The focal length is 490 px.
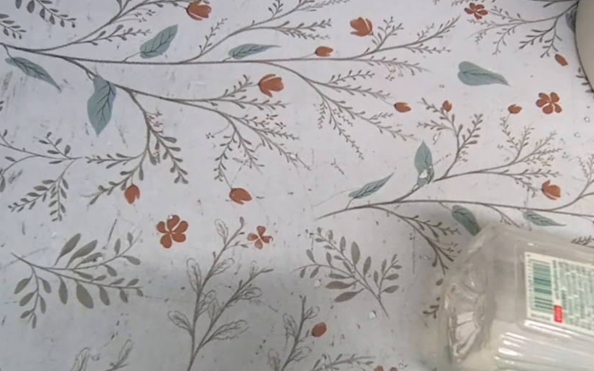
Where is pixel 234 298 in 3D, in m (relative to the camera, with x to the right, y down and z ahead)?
(-0.030, 0.053, 0.238)

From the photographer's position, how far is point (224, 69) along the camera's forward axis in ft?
1.028

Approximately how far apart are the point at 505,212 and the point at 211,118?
173 mm

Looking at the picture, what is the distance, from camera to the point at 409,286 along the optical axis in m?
0.241

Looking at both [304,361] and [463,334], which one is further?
[304,361]

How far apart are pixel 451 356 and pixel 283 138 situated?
0.486 ft

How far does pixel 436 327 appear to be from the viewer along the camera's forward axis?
230 millimetres

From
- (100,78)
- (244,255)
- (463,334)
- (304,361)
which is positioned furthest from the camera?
(100,78)

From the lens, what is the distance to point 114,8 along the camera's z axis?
339mm

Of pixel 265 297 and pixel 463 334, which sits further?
pixel 265 297

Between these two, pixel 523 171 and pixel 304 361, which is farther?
pixel 523 171

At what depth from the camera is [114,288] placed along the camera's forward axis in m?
0.241

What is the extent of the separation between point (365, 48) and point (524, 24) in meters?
0.111

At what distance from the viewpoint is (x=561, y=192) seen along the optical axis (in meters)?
0.269

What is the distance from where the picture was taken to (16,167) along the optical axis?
10.92 inches

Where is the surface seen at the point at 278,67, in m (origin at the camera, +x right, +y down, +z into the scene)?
(-0.010, -0.065, 0.315)

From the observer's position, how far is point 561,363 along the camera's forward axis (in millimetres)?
163

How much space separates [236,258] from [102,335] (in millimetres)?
71

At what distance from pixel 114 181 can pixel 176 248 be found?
5.3 centimetres

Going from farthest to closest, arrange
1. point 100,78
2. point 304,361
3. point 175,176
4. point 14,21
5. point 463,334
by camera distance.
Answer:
point 14,21, point 100,78, point 175,176, point 304,361, point 463,334

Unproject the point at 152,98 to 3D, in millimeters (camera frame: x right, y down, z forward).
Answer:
(-83, -45, 302)

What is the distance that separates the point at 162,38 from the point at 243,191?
0.384 feet

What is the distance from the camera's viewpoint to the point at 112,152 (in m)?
0.283
